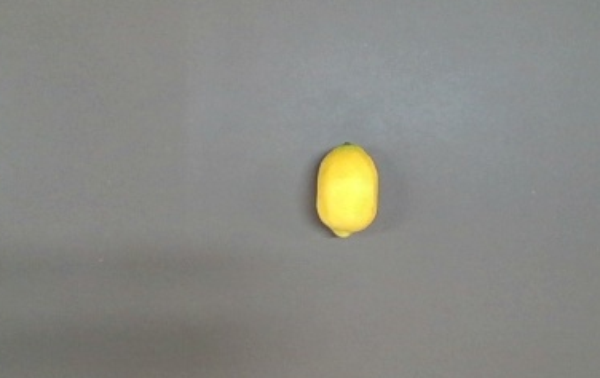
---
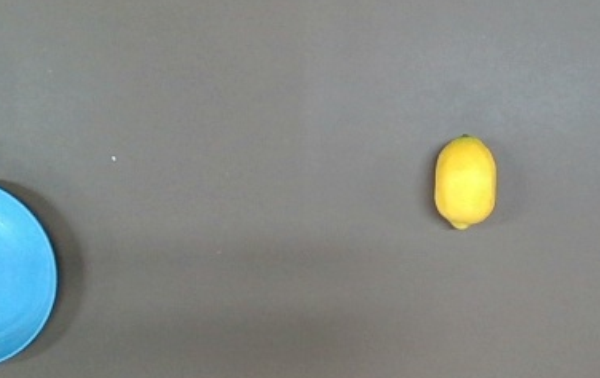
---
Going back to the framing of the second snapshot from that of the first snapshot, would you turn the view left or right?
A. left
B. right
A
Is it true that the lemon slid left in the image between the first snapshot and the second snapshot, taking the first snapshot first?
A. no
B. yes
A
